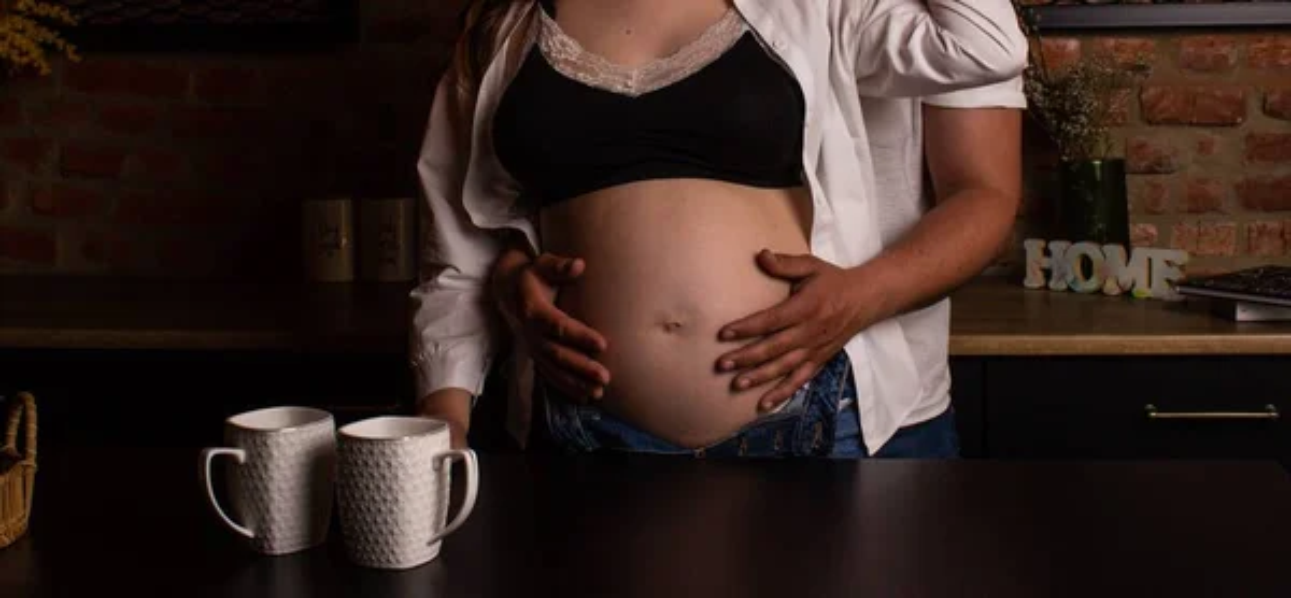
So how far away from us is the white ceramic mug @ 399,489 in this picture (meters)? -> I'd estimate 1.638 m.
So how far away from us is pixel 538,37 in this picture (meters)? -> I'd estimate 2.160 m.
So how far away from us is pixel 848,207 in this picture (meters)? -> I'd estimate 2.161 m.
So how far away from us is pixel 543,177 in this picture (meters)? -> I'd estimate 2.129 m.
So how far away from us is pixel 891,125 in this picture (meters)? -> I'd estimate 2.253 m.
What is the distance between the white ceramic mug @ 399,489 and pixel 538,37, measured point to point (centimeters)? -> Just about 65.6 cm.
